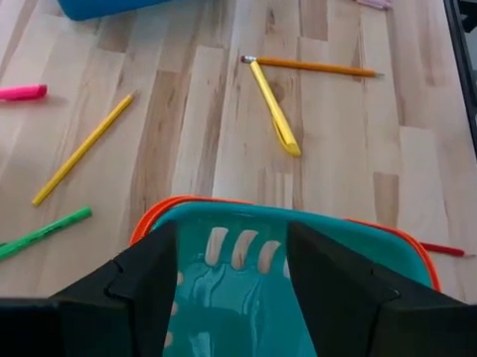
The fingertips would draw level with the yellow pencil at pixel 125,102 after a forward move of 0.29 m.
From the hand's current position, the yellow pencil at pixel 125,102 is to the left.
